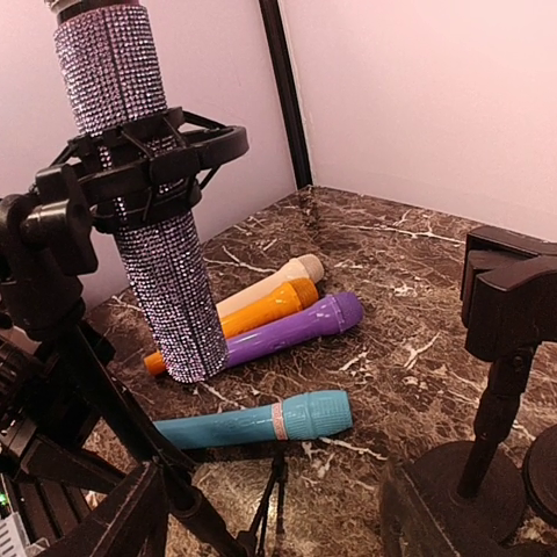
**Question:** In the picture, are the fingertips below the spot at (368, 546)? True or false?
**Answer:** False

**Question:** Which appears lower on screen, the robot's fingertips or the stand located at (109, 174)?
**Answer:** The robot's fingertips

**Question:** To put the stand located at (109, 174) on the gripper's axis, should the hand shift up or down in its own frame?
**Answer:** Up

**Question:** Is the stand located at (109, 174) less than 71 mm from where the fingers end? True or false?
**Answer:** False

